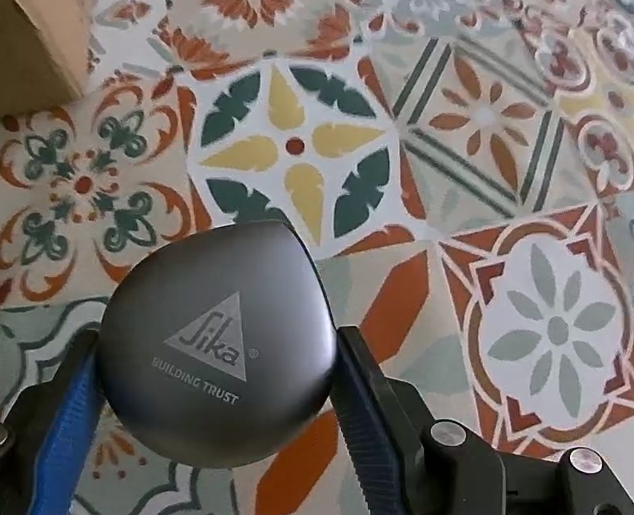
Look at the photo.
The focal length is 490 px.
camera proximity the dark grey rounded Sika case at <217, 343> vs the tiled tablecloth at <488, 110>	the dark grey rounded Sika case
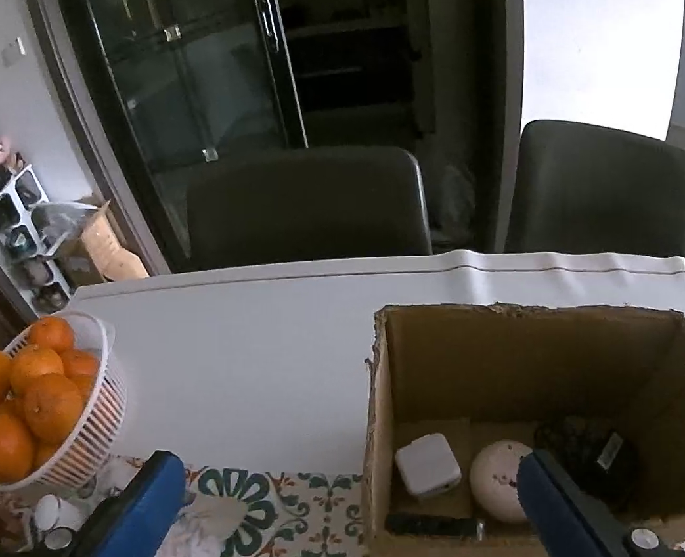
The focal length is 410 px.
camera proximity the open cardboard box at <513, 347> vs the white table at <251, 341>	the open cardboard box
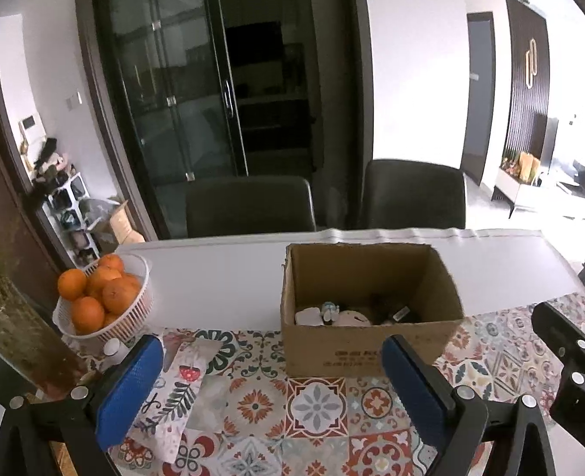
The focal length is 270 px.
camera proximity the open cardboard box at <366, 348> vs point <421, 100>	the open cardboard box at <366, 348>
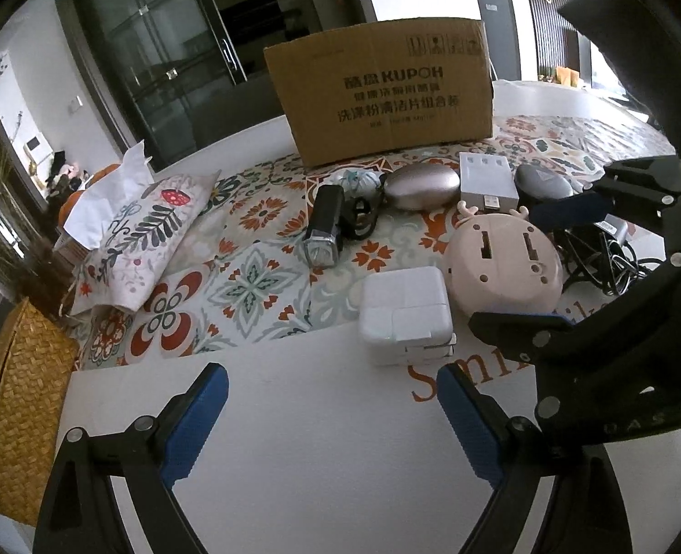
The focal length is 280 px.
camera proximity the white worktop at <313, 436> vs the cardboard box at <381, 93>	the white worktop
